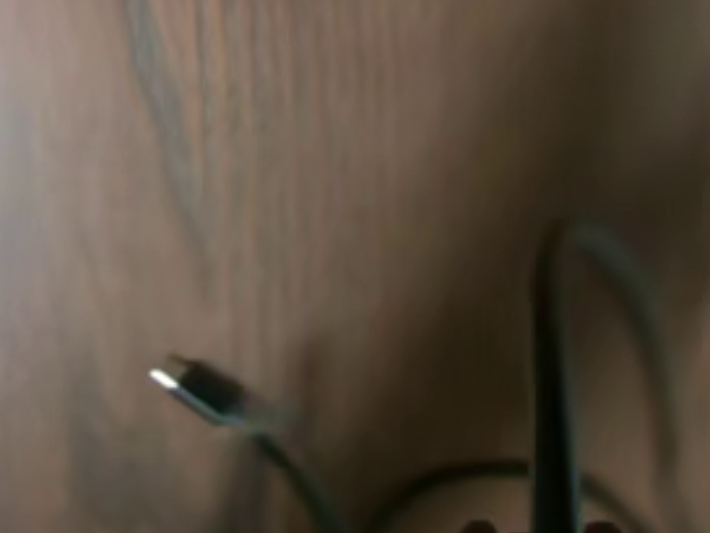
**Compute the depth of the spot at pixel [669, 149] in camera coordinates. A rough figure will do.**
12in

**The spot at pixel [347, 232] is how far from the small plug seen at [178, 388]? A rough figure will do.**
3in

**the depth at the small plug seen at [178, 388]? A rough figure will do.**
11in

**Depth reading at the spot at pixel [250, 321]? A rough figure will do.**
11in

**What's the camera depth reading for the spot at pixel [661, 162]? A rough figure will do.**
12in

